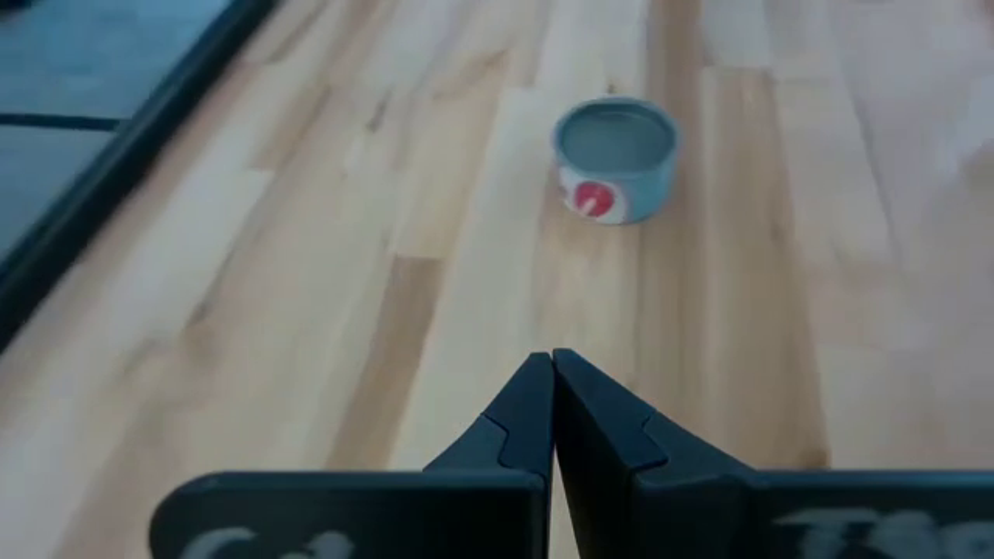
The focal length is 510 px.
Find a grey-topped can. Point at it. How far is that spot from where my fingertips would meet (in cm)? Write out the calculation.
Where the fingertips would meet: pixel (548, 372), depth ≈ 11.0 cm
Grey-topped can: pixel (615, 137), depth ≈ 26.9 cm
Forward = object depth - fingertip depth = 26.9 - 11.0 = 15.9 cm
Right of the fingertips ≈ 5.1 cm
Down from the fingertips ≈ -9.8 cm
Total distance = √(forward² + right² + down²) = √(15.9² + 5.1² + (-9.8)²) = 19.4 cm
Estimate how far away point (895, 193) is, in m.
0.263
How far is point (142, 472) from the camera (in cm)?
22.4
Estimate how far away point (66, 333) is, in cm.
27.1
